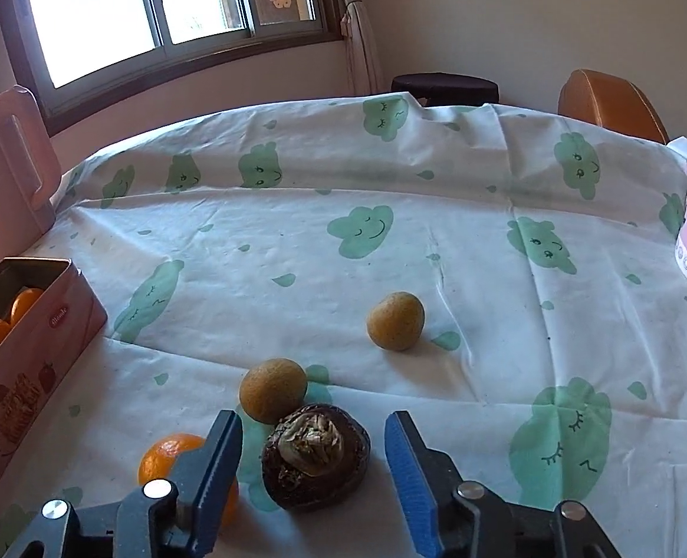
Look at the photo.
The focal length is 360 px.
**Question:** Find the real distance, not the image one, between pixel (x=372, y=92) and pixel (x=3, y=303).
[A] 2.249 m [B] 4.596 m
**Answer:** A

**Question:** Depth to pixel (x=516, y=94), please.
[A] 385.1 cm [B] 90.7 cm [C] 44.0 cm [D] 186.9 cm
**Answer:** D

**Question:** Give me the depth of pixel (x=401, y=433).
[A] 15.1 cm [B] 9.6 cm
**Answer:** B

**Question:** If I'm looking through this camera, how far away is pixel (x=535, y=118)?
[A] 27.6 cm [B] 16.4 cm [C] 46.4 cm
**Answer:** A

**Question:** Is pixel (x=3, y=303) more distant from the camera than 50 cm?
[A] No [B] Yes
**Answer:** A

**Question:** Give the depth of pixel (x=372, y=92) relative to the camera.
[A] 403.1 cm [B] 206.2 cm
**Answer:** B

